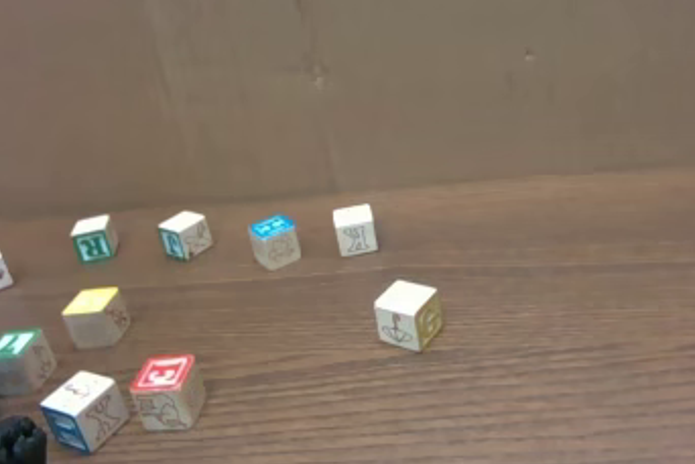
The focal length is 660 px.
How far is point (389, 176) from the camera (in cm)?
64.7
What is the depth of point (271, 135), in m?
0.65
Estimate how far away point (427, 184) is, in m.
0.64
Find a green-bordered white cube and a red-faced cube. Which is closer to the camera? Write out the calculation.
Green-bordered white cube: at (17, 365), depth ≈ 41.8 cm
Red-faced cube: at (169, 385), depth ≈ 36.6 cm
Comparison: 36.6 < 41.8
Answer: red-faced cube
